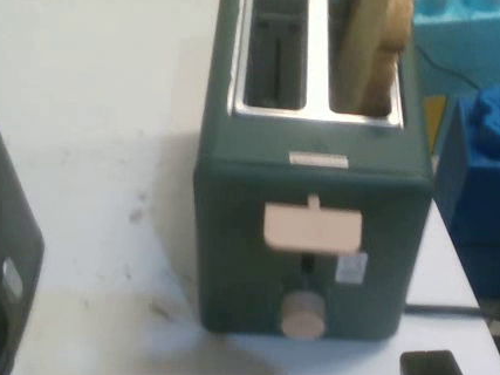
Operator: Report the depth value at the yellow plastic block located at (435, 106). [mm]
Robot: 1337 mm
